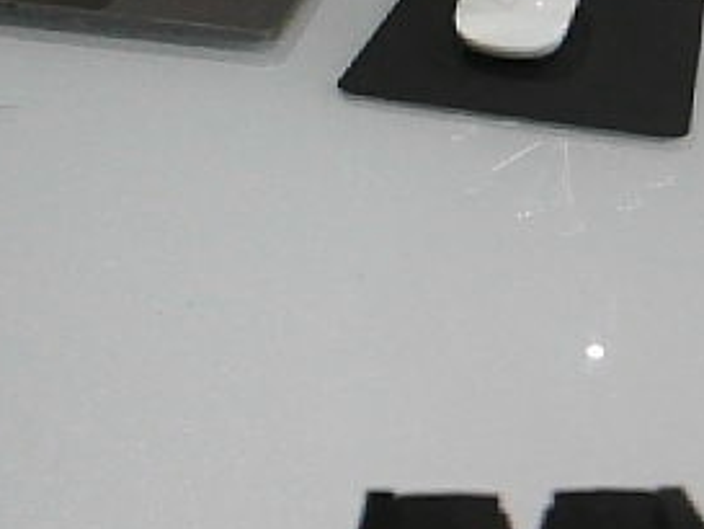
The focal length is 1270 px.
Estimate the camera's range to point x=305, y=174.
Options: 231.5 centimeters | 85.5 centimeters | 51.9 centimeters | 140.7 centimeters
51.9 centimeters
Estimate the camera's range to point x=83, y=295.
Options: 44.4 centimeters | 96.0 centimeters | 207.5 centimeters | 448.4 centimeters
44.4 centimeters
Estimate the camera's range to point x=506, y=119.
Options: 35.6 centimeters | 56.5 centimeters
56.5 centimeters
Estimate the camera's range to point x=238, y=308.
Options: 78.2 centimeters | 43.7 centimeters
43.7 centimeters
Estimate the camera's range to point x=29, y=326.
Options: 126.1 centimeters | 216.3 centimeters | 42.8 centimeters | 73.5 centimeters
42.8 centimeters
